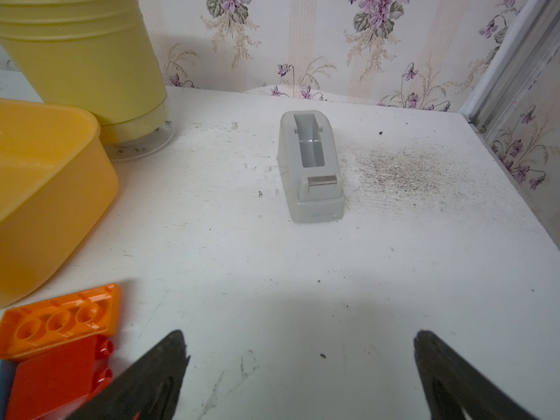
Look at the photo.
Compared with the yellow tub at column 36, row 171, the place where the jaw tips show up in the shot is lower.
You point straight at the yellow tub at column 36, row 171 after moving 10.5 in to the left and 0.4 in up.
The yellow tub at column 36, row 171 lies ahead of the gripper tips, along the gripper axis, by 6.8 in.
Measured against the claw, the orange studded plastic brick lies left.
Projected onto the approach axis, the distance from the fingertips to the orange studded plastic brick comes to 1.7 in.
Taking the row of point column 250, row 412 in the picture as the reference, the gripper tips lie above it.
